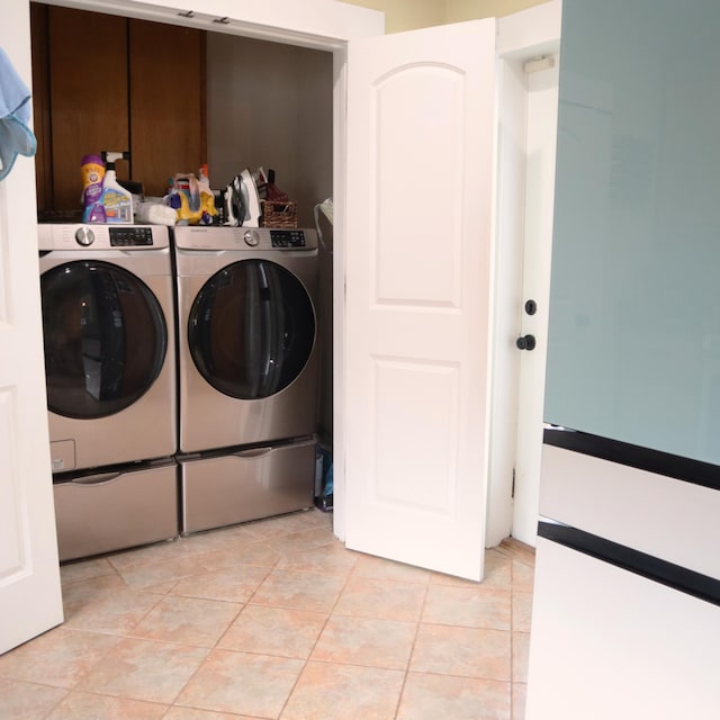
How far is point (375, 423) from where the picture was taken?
2877mm

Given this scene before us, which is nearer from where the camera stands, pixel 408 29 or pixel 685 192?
pixel 685 192

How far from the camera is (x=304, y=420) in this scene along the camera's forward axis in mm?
3350

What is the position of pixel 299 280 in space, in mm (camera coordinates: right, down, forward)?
(-265, -350, 3248)

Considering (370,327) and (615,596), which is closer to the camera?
(615,596)

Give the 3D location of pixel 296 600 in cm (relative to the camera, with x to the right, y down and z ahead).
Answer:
(-22, 85, 259)

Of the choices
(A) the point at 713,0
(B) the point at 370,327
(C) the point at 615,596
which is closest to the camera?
(A) the point at 713,0

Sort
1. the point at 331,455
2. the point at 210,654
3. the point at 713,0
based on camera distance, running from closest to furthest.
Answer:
1. the point at 713,0
2. the point at 210,654
3. the point at 331,455

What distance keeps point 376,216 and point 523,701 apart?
1693 mm

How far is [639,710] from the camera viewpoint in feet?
4.04

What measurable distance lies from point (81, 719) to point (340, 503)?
4.49 ft

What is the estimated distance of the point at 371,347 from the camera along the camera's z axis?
2.83 m

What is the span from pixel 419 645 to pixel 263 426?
1.26m

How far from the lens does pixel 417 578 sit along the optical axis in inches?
109

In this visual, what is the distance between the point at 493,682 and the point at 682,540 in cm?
117

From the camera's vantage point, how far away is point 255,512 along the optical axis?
328cm

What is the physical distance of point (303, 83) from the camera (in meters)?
4.01

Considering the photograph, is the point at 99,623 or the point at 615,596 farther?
the point at 99,623

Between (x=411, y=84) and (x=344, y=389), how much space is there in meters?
1.18

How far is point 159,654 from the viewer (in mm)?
2242

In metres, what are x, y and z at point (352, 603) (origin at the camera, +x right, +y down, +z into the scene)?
(-0.03, 0.85, 2.57)

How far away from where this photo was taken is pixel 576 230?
1249 millimetres

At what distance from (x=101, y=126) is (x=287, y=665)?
96.2 inches
